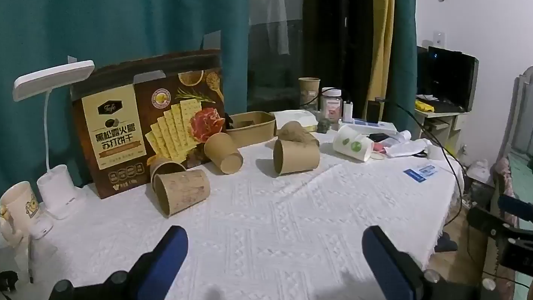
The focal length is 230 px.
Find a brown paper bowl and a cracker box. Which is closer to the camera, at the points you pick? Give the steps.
Brown paper bowl: pixel (221, 150), depth: about 48.1 cm
Cracker box: pixel (136, 111), depth: about 38.5 cm
Depths: 38.5 < 48.1
Answer: cracker box
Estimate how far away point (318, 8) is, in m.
1.103
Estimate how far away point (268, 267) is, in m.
0.282
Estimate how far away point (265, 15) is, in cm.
132.6
